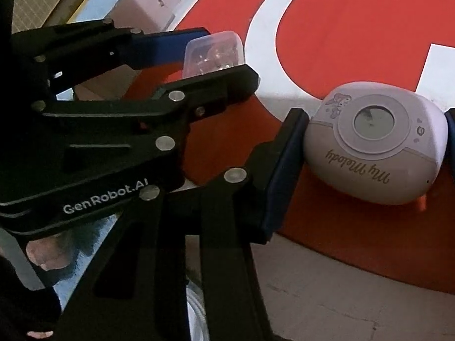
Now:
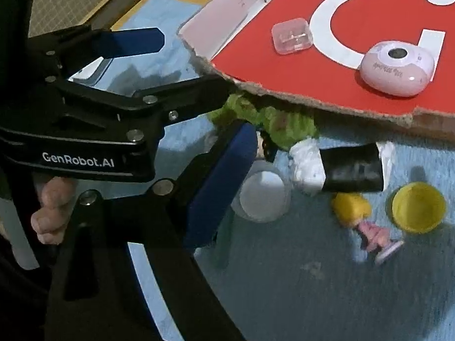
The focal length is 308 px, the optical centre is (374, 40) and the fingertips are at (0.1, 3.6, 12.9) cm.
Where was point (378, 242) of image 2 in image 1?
out of view
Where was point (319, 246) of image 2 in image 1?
out of view
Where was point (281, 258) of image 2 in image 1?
out of view
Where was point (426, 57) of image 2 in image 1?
[434, 122]
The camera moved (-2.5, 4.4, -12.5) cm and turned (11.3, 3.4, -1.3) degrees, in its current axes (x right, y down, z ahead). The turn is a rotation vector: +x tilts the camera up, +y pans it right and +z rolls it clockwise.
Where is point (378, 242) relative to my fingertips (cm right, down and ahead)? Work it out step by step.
Match in image 1: out of view, so can't triangulate
Depth: about 13.9 cm
Right of the camera: about 0.2 cm
Down from the camera: about 10.8 cm
Offset = (right, down, depth) - fingertips = (0.2, 10.8, 13.9) - (0.1, 3.6, 12.9) = (0.1, 7.2, 1.0) cm
Is that point where the fingertips would close? no
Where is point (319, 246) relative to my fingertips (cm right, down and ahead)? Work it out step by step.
Match in image 1: out of view, so can't triangulate
Depth: about 14.7 cm
Right of the camera: about -3.2 cm
Down from the camera: about 11.9 cm
Offset = (right, down, depth) - fingertips = (-3.2, 11.9, 14.7) - (0.1, 3.6, 12.9) = (-3.3, 8.3, 1.8) cm
Is that point where the fingertips would close? no
